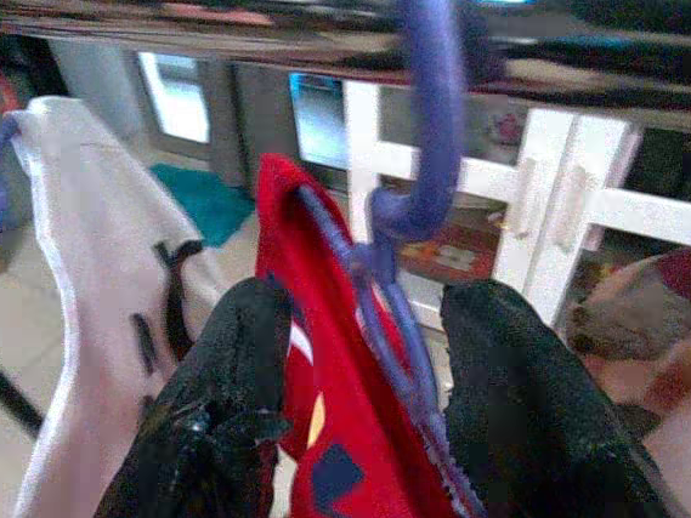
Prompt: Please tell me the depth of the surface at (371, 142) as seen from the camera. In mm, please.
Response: Maybe 887 mm.

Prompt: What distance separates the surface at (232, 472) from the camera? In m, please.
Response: About 0.062 m from the camera.

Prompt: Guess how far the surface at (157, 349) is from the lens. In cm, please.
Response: Close to 30.2 cm.

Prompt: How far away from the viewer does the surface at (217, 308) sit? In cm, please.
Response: Roughly 8.3 cm from the viewpoint.

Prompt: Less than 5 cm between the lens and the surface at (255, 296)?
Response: no

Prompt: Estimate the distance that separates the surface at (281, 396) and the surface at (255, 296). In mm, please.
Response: It's about 20 mm.

